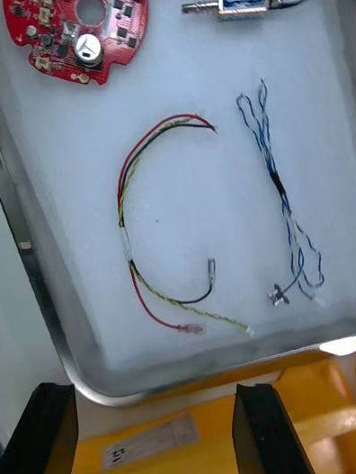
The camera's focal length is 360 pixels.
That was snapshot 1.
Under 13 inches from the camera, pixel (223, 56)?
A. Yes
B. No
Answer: A
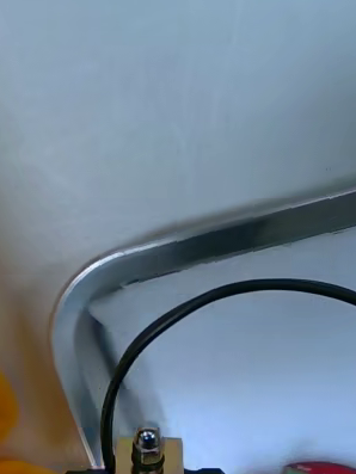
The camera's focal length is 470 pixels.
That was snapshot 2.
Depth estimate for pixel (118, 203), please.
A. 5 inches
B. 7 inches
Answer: B
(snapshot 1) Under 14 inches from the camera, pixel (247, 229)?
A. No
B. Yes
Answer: B
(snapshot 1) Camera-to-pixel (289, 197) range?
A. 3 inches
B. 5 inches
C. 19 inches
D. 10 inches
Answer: D
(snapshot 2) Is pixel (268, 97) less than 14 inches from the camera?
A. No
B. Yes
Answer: B
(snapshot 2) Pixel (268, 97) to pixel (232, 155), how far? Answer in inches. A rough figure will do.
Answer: 1 inch
